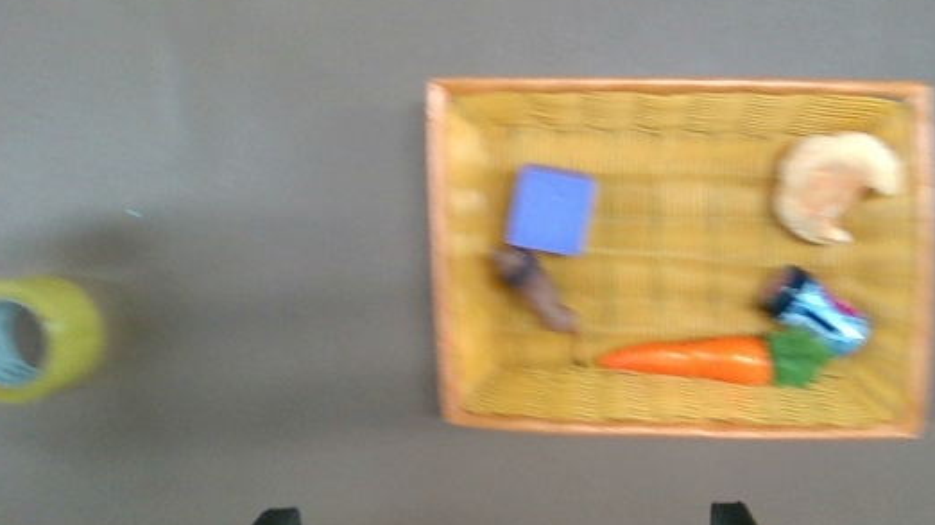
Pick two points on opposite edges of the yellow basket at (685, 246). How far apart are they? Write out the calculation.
Physical span ~ 26.9 cm
Edge pixels: (682, 79), (682, 432)
Apparent span = 432 - 79 = 353 px
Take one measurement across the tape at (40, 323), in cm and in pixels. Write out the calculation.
Physical span ~ 10.1 cm
Edge pixels: (42, 276), (42, 396)
Apparent span = 396 - 276 = 120 px
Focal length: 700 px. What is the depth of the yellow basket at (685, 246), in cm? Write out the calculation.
Depth = focal length * physical span / apparent span = 700 * 26.9 / 353 = 53.3 cm
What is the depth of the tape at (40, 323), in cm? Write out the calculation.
Depth = focal length * physical span / apparent span = 700 * 10.1 / 120 = 58.9 cm
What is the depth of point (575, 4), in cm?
56.2
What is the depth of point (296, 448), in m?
0.622
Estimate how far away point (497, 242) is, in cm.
58.3
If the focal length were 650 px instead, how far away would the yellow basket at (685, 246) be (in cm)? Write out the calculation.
Depth = focal length * physical span / apparent span = 650 * 26.9 / 353 = 49.5 cm
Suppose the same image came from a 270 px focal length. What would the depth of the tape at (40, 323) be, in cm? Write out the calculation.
Depth = focal length * physical span / apparent span = 270 * 10.1 / 120 = 22.7 cm
